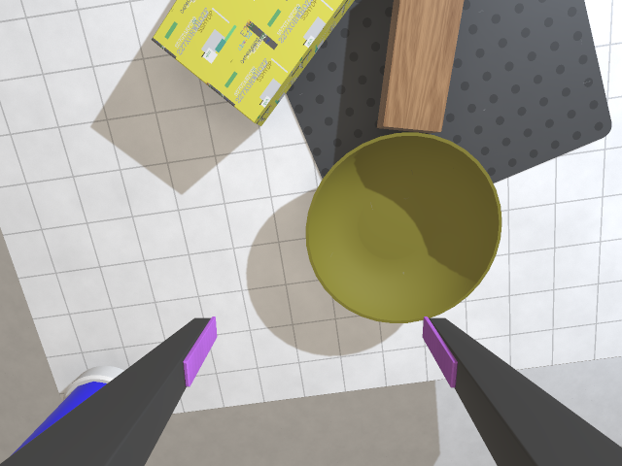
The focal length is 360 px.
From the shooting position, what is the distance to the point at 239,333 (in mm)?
420

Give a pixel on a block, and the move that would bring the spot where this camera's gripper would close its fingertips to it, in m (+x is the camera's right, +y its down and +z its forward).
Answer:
(419,64), offset (0.095, -0.191, 0.179)

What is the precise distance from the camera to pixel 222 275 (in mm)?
403

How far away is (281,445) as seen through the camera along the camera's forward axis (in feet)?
4.16

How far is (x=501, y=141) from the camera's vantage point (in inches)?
14.58

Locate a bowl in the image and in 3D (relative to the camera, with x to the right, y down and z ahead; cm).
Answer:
(403, 227), at (10.1, -0.6, 38.7)

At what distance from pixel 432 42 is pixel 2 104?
0.42m

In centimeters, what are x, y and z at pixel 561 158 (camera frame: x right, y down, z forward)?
(26.4, -7.8, 37.6)

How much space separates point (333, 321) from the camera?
16.45 inches

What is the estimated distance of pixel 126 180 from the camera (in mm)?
377

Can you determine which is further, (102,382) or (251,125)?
(102,382)

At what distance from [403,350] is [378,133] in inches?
10.04

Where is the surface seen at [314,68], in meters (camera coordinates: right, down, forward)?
(0.003, -0.163, 0.352)

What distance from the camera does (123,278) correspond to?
15.86 inches

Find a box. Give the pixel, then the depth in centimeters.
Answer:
(248, 45), 29.6 centimeters

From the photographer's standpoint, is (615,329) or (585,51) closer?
(585,51)

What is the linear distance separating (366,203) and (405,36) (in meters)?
0.16

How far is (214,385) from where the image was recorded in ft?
1.43

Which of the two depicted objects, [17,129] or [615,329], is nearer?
[17,129]

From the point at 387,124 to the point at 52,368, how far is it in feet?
1.56
